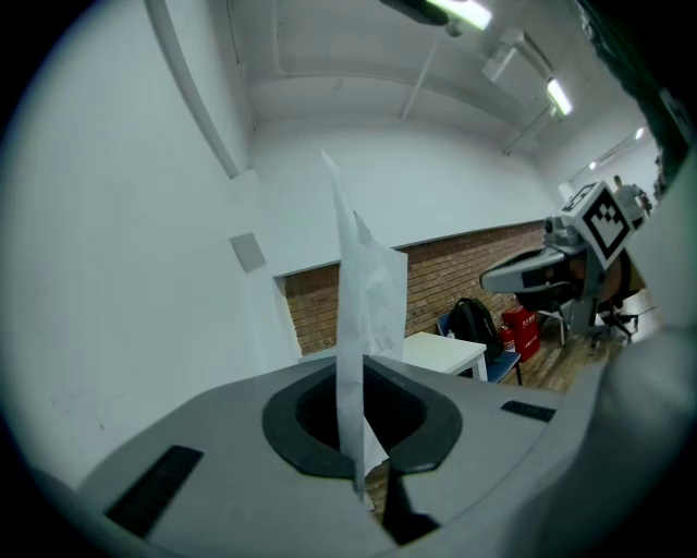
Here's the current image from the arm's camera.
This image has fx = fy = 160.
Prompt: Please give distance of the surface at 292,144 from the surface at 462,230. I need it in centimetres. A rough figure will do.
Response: 172 cm

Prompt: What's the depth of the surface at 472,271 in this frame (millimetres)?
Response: 1362 mm

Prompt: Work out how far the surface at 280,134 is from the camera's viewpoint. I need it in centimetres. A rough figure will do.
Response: 123 cm

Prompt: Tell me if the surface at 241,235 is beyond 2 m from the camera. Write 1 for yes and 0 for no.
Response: 0

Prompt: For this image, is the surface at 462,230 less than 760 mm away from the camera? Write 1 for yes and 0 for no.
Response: 0

